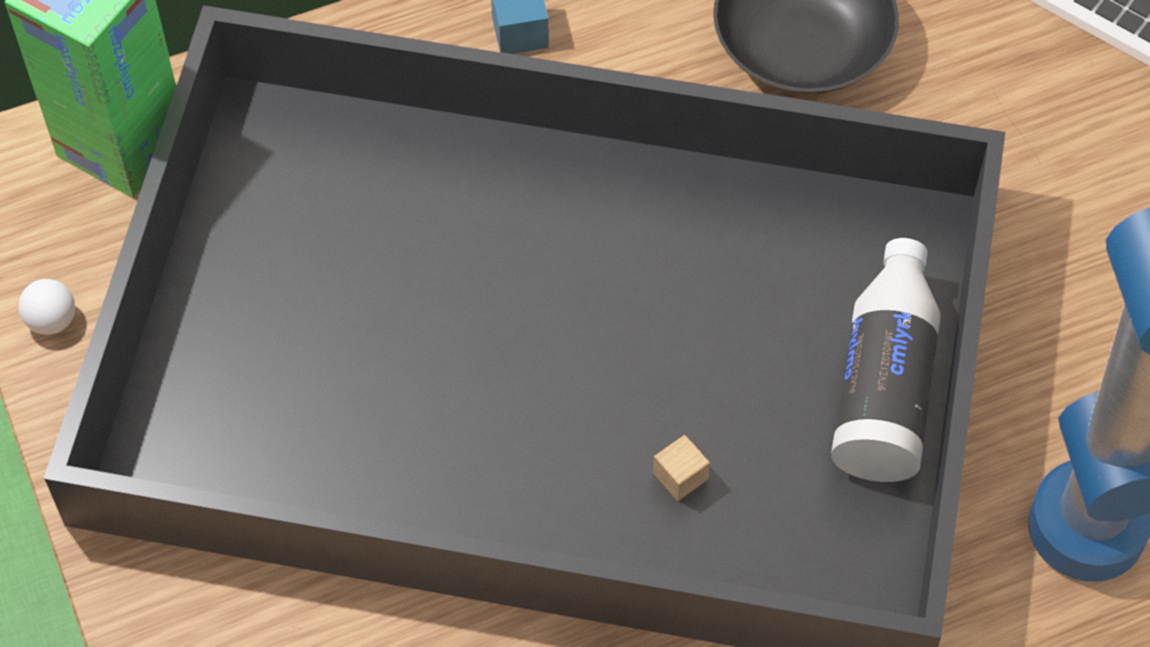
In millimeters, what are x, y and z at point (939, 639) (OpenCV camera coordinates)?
(234, 203, 1557)

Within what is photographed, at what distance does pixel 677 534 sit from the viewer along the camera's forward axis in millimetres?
1670

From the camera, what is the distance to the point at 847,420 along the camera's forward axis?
1.66 meters

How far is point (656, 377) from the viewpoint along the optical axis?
173.1 cm

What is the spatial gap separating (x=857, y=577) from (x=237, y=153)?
1.862 feet

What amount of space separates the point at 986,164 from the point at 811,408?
21.6 centimetres

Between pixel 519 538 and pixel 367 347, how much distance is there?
0.19 metres

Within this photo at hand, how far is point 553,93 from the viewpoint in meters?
1.80

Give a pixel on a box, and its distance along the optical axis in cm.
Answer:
(98, 82), 168.2 cm

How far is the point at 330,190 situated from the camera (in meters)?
1.81

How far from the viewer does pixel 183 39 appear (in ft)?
7.21

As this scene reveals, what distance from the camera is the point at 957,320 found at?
175.5cm

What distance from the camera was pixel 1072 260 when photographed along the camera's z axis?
70.23 inches

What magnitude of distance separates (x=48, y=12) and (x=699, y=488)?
55.6cm

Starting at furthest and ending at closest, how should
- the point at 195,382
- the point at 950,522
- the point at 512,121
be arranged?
the point at 512,121 → the point at 195,382 → the point at 950,522

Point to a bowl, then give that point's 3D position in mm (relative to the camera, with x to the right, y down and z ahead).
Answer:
(807, 40), at (180, -219, 1879)

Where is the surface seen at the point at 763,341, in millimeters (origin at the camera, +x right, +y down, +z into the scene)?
(136, 13, 1746)

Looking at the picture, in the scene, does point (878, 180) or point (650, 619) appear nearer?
point (650, 619)

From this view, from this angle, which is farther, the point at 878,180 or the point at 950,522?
the point at 878,180
